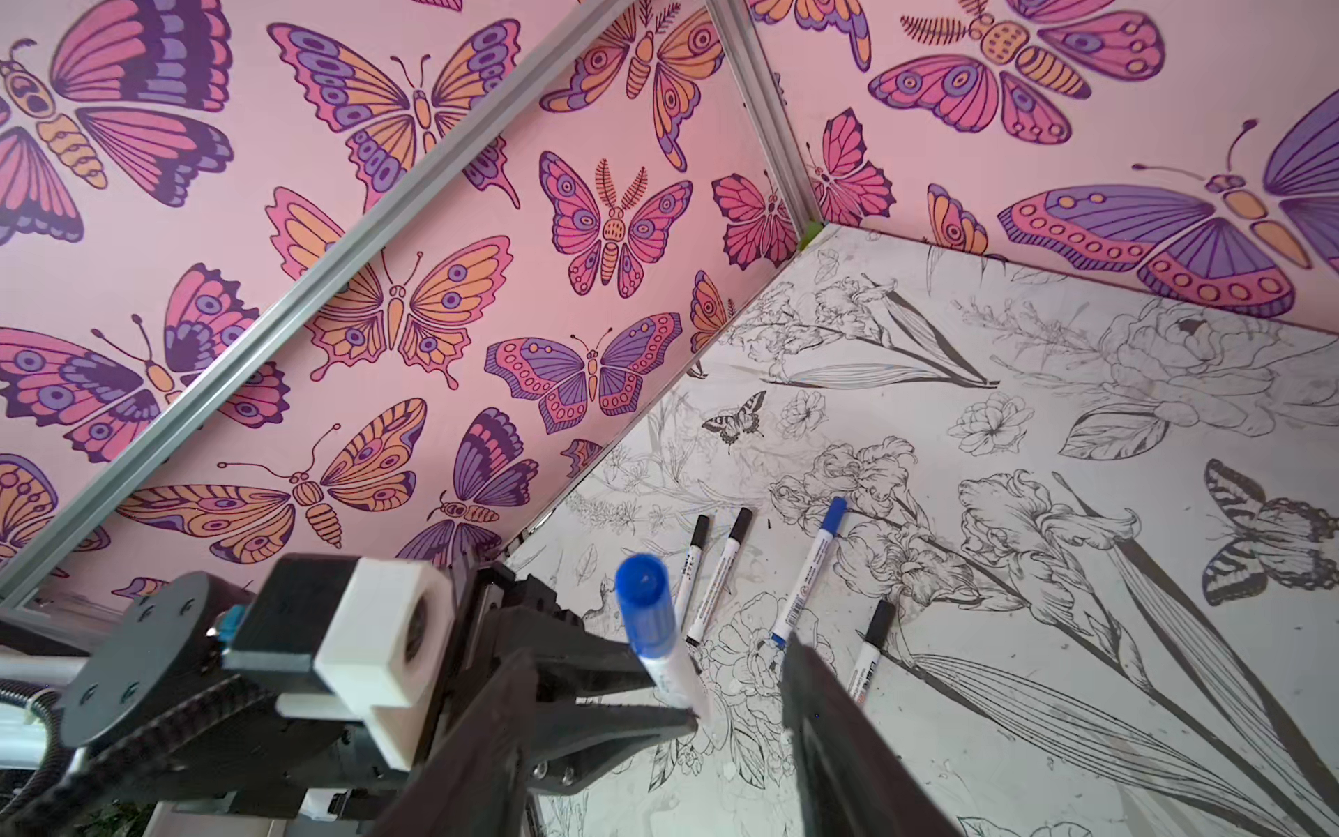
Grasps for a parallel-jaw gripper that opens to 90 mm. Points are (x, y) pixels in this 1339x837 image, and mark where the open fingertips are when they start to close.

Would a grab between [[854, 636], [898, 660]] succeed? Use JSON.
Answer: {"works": true}

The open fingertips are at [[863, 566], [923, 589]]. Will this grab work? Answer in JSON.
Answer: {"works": false, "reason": "misses"}

